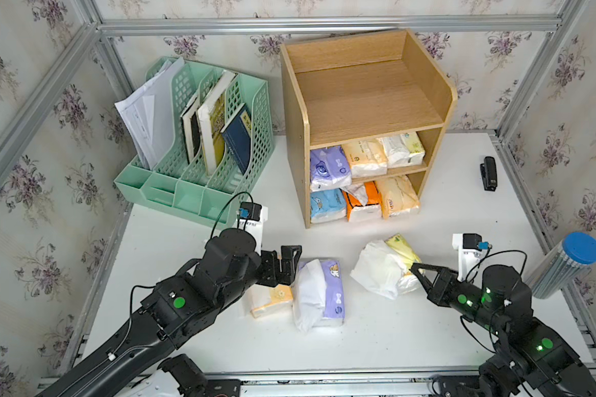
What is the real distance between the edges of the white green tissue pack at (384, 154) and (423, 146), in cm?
9.9
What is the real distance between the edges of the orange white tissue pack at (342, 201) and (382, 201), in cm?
10.4
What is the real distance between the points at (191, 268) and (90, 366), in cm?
16.6
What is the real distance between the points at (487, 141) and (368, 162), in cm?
56.3
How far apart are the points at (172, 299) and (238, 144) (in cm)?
57.0
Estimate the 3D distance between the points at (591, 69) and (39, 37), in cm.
125.9
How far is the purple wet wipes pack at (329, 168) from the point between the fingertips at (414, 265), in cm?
27.7
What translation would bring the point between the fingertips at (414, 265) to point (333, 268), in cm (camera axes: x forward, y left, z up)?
9.6, 16.2, -3.1
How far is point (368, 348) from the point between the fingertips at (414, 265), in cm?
21.9
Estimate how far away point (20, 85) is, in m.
0.739
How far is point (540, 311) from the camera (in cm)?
87.3
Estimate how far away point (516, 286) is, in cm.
57.8
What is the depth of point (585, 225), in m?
0.926
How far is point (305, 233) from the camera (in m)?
1.007
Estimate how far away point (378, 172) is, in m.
0.880
